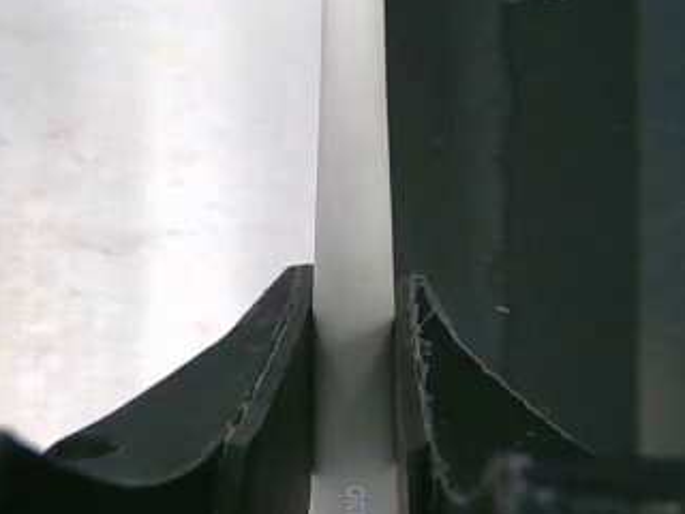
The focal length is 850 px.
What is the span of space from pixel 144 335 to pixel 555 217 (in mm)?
193

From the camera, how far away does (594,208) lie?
396 mm

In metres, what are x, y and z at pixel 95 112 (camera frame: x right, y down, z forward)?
(-0.103, -0.060, 0.352)

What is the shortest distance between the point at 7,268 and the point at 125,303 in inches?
1.91

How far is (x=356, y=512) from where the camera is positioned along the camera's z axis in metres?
0.123

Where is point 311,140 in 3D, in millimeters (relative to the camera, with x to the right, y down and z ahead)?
(-13, -52, 369)

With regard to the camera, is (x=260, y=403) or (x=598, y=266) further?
(x=598, y=266)

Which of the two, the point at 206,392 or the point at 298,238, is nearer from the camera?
the point at 206,392

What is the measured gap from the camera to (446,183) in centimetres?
38.1

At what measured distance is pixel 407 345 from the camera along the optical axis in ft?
0.351

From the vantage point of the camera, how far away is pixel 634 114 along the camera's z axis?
1.304ft

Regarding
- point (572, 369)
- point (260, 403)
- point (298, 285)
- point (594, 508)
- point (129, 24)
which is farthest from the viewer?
point (572, 369)

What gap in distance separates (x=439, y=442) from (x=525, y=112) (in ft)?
1.084

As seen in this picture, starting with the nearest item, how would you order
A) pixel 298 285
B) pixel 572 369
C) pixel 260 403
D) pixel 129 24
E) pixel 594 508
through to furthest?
pixel 594 508 → pixel 260 403 → pixel 298 285 → pixel 129 24 → pixel 572 369

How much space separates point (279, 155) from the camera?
36.7cm

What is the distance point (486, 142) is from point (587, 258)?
0.243 ft

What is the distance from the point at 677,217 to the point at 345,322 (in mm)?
331

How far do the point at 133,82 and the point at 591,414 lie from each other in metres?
0.258

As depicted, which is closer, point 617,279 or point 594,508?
point 594,508

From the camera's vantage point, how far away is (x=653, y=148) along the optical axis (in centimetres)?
40.0

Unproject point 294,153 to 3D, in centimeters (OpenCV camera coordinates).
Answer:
(-2.1, -4.6, 36.8)

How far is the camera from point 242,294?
36.8 centimetres

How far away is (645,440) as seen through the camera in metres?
0.406
